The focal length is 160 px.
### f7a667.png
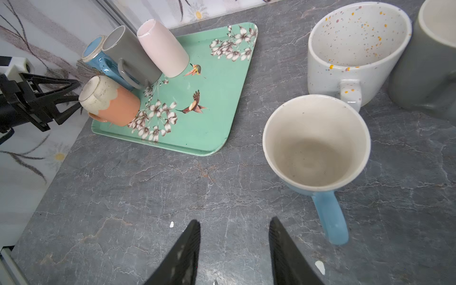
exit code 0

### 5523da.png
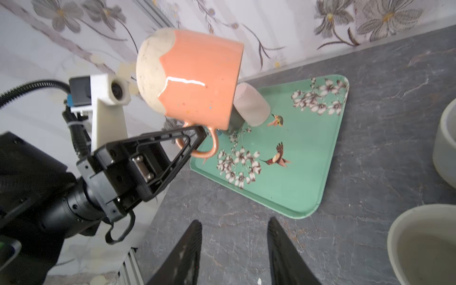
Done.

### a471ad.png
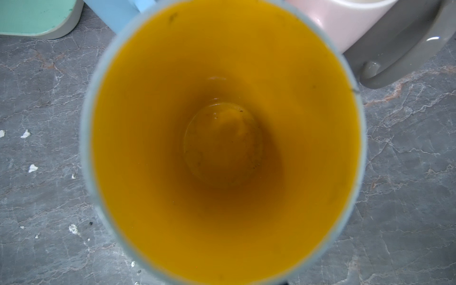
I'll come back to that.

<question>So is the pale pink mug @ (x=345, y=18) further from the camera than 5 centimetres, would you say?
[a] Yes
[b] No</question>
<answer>a</answer>
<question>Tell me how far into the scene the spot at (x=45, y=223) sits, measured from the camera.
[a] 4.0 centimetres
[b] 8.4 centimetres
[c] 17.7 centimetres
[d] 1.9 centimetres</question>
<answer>c</answer>
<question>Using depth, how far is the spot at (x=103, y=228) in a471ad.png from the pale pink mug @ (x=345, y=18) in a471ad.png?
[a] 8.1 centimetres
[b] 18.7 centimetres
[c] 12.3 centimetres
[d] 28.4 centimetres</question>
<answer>d</answer>
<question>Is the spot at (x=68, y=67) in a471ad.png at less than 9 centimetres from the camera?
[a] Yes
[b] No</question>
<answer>b</answer>
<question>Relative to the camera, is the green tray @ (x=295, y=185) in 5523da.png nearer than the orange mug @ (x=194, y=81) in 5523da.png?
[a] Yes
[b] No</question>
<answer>b</answer>
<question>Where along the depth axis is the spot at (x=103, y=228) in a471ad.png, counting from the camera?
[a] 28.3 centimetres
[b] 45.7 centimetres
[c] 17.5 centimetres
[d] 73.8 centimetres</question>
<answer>c</answer>
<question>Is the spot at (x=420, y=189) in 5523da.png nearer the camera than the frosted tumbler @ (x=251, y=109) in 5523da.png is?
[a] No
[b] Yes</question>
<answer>b</answer>
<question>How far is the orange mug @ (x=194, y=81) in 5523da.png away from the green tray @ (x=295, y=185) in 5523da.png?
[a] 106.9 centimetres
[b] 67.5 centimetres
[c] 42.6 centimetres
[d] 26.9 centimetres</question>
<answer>d</answer>
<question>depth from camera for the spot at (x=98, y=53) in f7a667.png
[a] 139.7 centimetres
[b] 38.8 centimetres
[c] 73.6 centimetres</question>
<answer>b</answer>
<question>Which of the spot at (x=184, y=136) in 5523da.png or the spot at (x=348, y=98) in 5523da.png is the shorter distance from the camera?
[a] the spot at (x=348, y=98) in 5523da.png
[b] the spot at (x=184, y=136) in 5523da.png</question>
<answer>b</answer>
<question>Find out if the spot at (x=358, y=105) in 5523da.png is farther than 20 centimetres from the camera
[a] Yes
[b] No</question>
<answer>a</answer>
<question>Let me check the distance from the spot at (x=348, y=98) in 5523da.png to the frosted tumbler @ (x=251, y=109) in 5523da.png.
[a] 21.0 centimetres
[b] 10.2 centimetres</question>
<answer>a</answer>
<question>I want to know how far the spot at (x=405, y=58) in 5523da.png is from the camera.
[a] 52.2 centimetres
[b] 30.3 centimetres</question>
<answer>b</answer>
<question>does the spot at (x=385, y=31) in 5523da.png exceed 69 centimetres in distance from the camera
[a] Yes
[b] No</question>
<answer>b</answer>
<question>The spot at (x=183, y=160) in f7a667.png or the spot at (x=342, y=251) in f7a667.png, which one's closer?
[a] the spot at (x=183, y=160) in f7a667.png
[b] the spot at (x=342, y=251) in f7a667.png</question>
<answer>b</answer>
